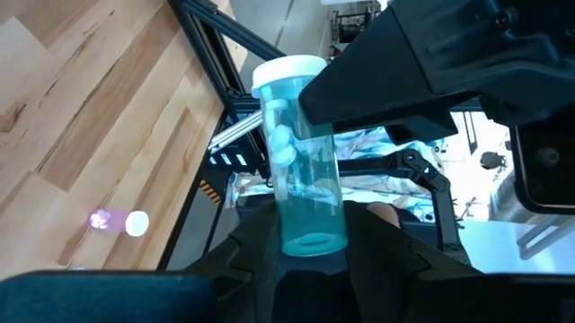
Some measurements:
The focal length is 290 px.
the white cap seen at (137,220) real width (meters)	0.023
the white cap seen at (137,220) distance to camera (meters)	0.313
